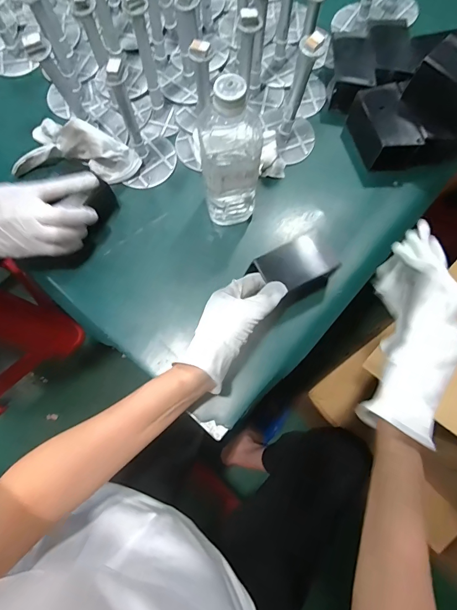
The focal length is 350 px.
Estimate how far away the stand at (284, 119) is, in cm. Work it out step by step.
Opposite edges: (304, 36), (291, 165)
Physical size ≈ 16.9 cm
Size in the image = √((304 − 291)² + (165 − 36)²) = 130 px
Distance from the camera = focal length × physical size / size in the image = 350 × 16.9 / 130 = 45.5 cm
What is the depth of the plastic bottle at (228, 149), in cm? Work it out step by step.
Opposite edges: (218, 76), (246, 220)
Physical size ≈ 16.8 cm
Size in the image = √((246 − 218)² + (220 − 76)²) = 147 px
Distance from the camera = focal length × physical size / size in the image = 350 × 16.8 / 147 = 40.0 cm
